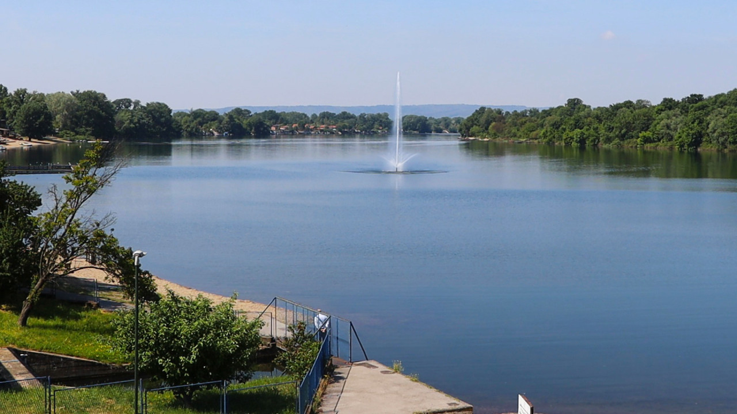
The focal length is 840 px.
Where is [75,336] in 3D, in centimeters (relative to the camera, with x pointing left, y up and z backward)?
(1040, -460, -2988)

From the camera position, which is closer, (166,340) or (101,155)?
(166,340)

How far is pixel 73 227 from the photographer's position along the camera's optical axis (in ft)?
100

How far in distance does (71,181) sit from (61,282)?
279 inches

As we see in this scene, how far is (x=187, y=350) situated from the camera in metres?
22.8

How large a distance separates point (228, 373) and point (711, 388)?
16.4 m

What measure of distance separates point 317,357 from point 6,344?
1083cm

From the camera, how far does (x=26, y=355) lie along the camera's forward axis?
2727 centimetres

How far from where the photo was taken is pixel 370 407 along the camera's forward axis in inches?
922

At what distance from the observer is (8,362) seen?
25875 millimetres

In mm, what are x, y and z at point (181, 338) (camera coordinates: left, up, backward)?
(5081, -3582, -22844)

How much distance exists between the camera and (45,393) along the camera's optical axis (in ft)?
70.2

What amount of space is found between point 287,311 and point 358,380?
9.69 metres

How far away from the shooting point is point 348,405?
77.2 feet

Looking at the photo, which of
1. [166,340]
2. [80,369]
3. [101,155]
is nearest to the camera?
[166,340]

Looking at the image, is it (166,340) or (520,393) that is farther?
(520,393)

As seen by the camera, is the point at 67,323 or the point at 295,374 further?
the point at 67,323

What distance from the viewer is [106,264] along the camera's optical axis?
99.1 ft

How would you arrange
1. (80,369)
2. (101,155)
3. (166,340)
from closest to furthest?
(166,340)
(80,369)
(101,155)

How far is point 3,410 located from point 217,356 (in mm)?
5493

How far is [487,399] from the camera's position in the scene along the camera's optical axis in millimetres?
27516

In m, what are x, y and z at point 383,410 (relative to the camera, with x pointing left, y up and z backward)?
(-0.40, -5.59, -23.16)

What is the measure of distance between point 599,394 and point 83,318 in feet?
62.0
